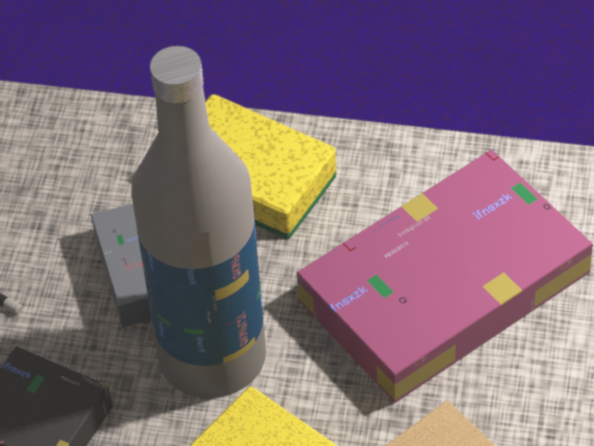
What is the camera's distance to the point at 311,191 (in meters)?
1.581

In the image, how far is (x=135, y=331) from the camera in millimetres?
1538

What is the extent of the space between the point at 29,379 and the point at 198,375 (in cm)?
11.5

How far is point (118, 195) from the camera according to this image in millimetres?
1614

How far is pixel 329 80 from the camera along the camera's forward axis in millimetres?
2915

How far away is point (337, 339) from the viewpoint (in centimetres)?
152.2

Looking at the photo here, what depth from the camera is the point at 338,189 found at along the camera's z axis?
5.279ft

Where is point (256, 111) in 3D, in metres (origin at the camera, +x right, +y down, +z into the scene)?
(-0.031, -0.085, 1.658)

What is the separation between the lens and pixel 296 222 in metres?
1.580

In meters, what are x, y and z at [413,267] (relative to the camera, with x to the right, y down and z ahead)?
(0.081, 0.031, 1.518)

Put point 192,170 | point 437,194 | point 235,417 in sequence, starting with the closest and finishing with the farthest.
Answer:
point 192,170
point 235,417
point 437,194

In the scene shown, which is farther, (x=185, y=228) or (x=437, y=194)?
(x=437, y=194)

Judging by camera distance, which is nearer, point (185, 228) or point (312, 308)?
point (185, 228)

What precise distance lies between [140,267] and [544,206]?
28.9 cm

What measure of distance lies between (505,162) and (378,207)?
0.326 feet

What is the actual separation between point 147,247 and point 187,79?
0.152 m

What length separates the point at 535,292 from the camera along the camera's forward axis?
1.517 m
